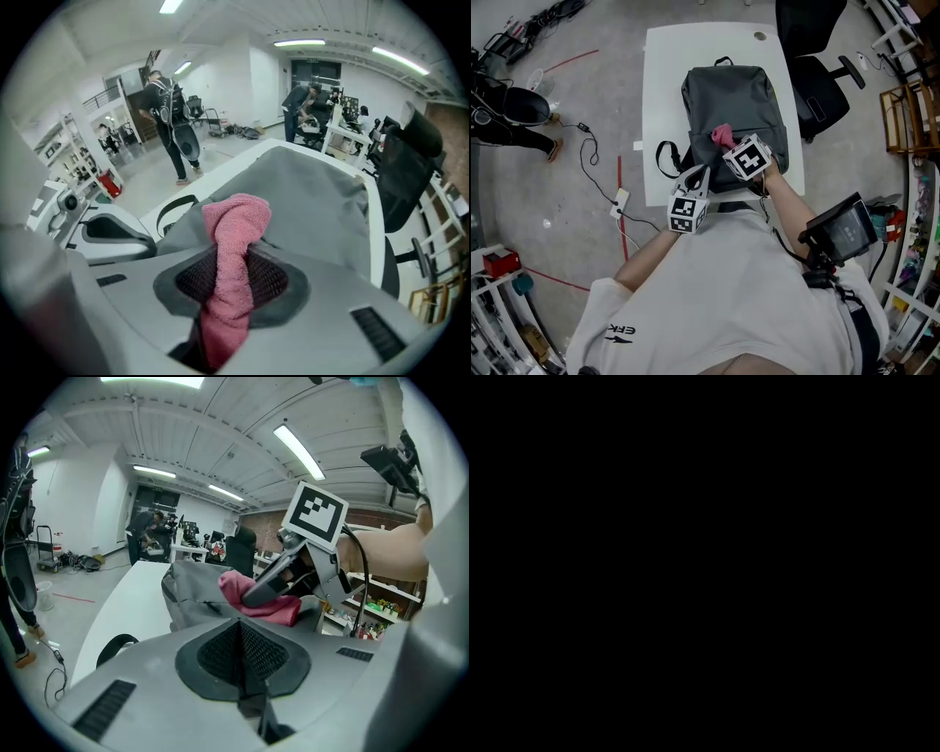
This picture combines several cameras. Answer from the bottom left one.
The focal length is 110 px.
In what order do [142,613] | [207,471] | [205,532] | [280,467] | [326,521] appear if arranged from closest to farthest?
[326,521]
[142,613]
[280,467]
[207,471]
[205,532]

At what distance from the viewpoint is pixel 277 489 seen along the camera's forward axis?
2886 millimetres

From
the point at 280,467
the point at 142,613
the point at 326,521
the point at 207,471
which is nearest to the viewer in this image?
the point at 326,521

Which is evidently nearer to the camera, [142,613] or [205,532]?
[142,613]

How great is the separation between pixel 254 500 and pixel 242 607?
4.630 meters

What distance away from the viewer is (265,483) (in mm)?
2723

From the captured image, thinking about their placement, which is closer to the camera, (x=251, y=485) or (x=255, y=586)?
(x=255, y=586)

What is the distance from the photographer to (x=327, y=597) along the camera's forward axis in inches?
4.85

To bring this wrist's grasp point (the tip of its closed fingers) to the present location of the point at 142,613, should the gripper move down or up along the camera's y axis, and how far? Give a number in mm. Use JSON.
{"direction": "down", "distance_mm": 72}

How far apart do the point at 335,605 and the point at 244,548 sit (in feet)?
3.111

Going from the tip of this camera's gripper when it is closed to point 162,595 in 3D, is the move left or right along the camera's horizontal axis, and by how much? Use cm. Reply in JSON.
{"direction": "left", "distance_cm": 25.9}

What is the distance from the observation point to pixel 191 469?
8.373 feet

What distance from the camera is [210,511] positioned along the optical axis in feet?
14.988

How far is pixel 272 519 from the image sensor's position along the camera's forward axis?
12.525 feet

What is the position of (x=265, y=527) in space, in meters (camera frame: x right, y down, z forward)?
(1.089, -1.446, 4.087)

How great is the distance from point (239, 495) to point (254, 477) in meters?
1.121

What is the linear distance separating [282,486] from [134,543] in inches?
149.30

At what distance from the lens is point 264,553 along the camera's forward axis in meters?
3.793

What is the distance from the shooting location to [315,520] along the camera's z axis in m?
0.102

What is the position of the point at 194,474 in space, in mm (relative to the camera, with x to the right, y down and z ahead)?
(-1284, -2691, 2674)

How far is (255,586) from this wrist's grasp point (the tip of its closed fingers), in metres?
0.055

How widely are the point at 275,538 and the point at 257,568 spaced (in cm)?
127.0

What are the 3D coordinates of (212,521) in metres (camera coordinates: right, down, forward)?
(-1.125, -1.905, 4.708)

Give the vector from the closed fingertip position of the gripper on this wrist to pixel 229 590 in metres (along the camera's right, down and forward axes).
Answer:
(-0.021, -0.010, 0.066)

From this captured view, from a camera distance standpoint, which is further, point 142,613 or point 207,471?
point 207,471

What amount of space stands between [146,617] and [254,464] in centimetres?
310.5

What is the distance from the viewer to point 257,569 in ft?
13.276
